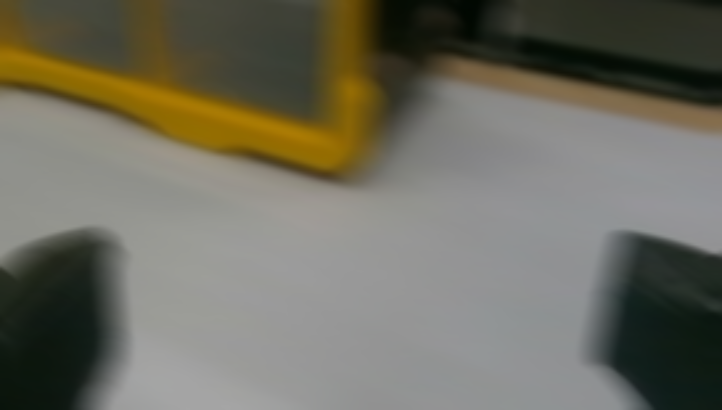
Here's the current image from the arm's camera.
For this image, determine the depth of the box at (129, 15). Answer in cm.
about 32.4 cm

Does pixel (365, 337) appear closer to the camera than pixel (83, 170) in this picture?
yes

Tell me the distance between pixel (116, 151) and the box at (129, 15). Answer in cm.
about 7.7 cm

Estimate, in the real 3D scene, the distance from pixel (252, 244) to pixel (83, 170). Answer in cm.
about 11.5 cm

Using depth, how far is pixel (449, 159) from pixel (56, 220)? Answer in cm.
about 21.5 cm

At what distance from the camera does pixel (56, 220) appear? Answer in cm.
about 27.5 cm

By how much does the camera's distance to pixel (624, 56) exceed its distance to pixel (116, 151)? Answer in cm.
about 112.5 cm

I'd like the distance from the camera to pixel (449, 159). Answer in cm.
about 35.1 cm

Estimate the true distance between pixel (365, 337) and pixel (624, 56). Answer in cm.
about 141.9 cm

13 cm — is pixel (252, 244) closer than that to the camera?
no

